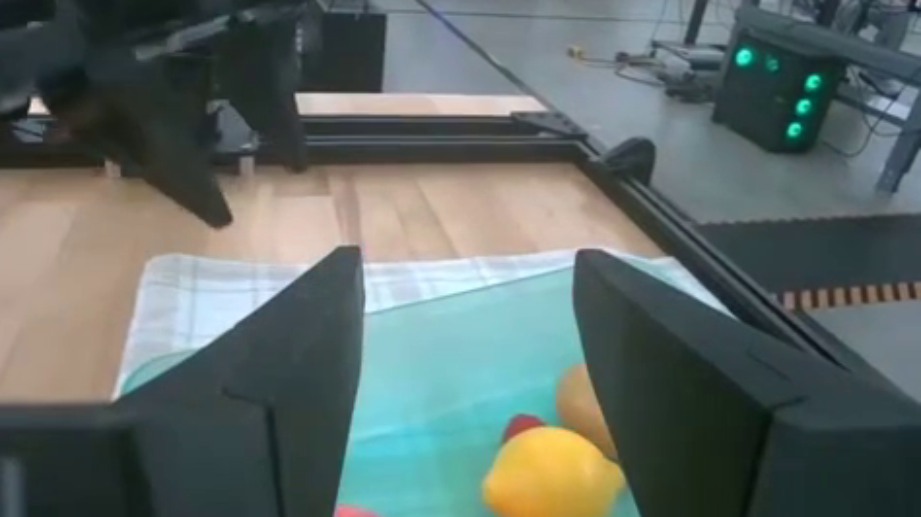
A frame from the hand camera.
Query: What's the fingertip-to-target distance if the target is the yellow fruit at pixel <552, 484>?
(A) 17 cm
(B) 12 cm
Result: (A) 17 cm
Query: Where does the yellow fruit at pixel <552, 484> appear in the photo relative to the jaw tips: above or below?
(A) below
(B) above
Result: (A) below
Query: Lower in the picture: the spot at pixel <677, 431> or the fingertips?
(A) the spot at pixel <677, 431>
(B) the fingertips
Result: (A) the spot at pixel <677, 431>
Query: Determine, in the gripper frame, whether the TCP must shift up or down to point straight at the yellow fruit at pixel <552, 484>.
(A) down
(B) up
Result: (A) down
